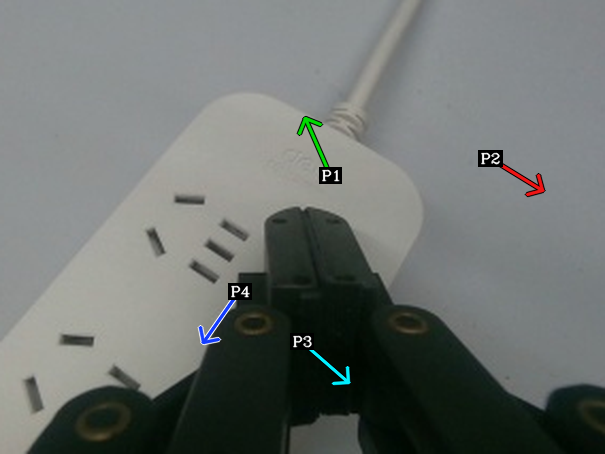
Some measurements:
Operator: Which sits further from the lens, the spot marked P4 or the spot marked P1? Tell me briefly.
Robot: Looks like the spot marked P1.
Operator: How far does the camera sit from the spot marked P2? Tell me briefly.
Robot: Close to 6.7 inches.
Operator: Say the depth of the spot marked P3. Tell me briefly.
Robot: I'd say 3.1 inches.
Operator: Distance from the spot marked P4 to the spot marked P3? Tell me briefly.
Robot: ~1.6 inches
